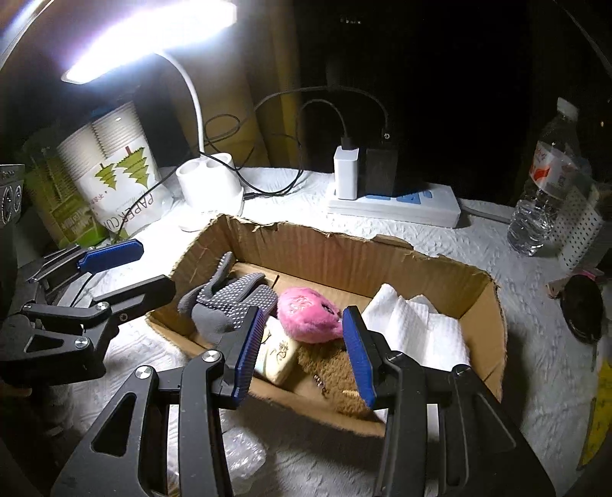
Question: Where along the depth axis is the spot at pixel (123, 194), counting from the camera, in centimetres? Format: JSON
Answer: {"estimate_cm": 28}

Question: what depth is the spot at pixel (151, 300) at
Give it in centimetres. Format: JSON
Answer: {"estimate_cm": 11}

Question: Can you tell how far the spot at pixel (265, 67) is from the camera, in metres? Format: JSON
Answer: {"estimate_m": 0.35}

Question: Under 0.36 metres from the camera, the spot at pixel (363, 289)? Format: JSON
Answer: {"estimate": true}

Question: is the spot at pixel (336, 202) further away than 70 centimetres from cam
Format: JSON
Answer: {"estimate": false}

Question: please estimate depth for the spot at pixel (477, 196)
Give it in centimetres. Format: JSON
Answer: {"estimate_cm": 32}

